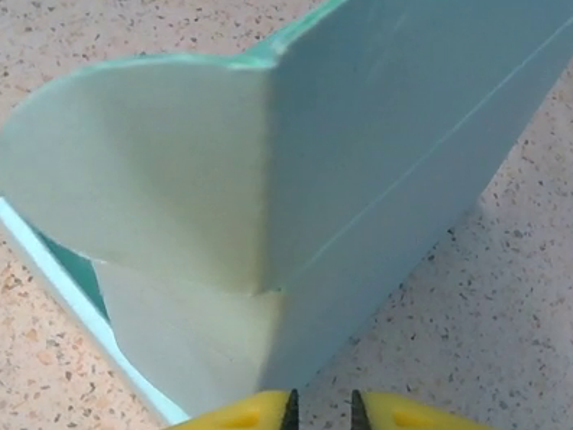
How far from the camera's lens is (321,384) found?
21.7cm

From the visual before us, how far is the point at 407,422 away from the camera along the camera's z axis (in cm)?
7.8

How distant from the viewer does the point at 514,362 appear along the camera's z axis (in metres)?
0.244

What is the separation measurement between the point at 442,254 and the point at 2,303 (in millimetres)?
180

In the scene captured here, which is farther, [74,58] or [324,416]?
[74,58]

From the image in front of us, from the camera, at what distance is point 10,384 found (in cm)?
18.8

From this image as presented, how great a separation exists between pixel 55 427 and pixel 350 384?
105mm

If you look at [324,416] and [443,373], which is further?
[443,373]

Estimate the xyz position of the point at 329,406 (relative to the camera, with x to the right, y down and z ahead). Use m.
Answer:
(0.017, 0.073, 0.214)

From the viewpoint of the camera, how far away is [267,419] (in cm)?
7.9

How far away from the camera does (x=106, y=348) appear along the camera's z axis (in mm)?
192

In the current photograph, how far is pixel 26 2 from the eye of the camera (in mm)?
253

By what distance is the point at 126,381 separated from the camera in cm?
19.5

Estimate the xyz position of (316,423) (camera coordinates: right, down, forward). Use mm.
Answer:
(11, 78, 210)

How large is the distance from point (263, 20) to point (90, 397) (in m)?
0.195

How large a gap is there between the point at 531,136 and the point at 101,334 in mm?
246

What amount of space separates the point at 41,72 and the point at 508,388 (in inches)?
9.44

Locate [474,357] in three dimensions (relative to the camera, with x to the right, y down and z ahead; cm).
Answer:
(8.1, 6.1, 24.0)

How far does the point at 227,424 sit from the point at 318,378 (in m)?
0.146

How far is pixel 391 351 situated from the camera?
0.231 meters
